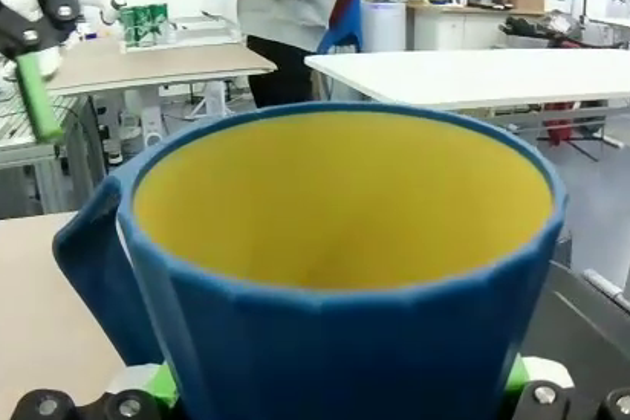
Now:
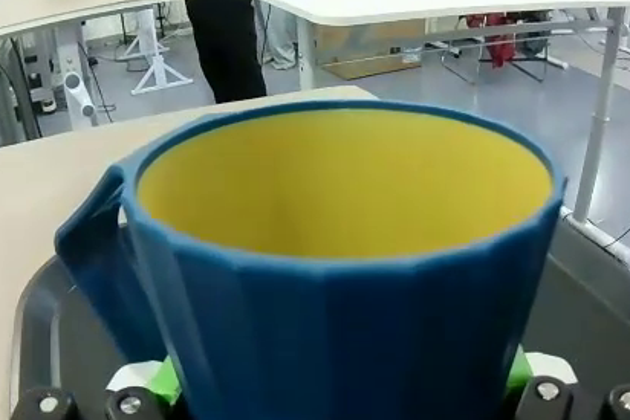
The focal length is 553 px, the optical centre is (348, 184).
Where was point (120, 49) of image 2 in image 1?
[186, 108]
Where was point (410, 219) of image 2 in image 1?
hidden
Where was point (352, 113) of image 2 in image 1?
moved
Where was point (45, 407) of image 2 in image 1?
on the gripper
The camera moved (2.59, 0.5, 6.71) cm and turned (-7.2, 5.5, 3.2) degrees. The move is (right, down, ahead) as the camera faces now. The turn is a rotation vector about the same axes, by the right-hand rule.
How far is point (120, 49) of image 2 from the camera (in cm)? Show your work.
Same point in image 1: (186, 108)
Lens distortion: too large to triangulate
Depth ≈ 371.6 cm
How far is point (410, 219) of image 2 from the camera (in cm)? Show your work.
Same point in image 1: hidden, so can't triangulate
Depth ≈ 12.8 cm
